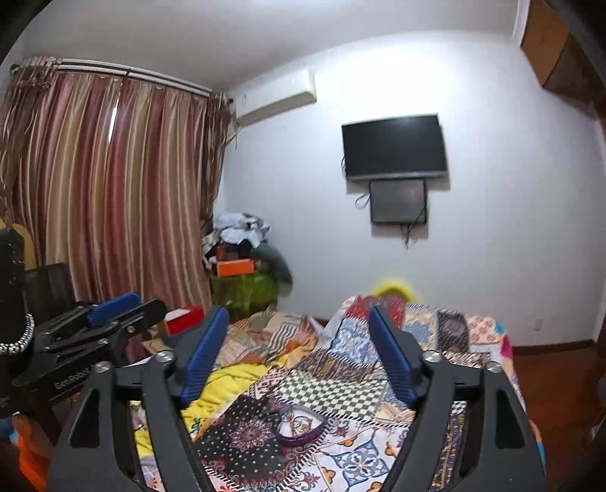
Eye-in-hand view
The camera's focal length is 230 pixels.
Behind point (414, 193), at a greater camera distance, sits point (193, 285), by 0.49 m.
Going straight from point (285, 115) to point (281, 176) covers 0.59 m.
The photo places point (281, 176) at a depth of 1.96 m.
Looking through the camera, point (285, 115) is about 1.86 m away.
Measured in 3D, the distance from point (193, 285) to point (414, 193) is 1.83 m.
